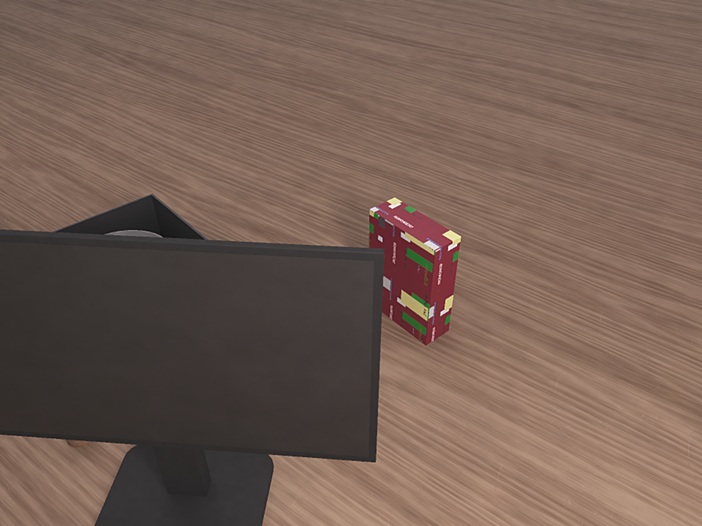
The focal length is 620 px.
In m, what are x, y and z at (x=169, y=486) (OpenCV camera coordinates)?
(-0.248, 0.305, 0.850)

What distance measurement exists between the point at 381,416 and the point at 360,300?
0.43 meters

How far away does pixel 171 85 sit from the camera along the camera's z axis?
2030 mm

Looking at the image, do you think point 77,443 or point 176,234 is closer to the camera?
point 77,443

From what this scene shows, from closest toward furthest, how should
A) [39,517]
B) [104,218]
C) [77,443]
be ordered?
[39,517] → [77,443] → [104,218]

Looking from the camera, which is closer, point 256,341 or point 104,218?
point 256,341

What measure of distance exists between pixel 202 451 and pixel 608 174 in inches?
48.20

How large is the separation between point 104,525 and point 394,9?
7.923 feet

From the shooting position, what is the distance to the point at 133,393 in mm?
717

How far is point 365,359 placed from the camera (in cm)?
65.0

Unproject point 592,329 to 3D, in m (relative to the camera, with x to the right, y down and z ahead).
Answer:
(0.438, 0.120, 1.131)

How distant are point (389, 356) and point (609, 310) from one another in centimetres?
43.6

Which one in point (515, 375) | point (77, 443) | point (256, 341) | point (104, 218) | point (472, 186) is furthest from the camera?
point (472, 186)

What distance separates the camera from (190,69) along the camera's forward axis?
84.33 inches

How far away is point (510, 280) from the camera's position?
124.2 centimetres

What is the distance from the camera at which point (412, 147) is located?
66.41 inches

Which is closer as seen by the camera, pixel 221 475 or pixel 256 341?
pixel 256 341

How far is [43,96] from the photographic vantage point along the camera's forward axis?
196.1 cm

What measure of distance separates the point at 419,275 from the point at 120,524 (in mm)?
567

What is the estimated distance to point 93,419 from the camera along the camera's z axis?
754mm

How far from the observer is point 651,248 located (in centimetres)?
132.4

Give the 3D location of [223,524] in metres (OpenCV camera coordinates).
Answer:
(-0.169, 0.346, 0.826)

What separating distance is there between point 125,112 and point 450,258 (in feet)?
4.18
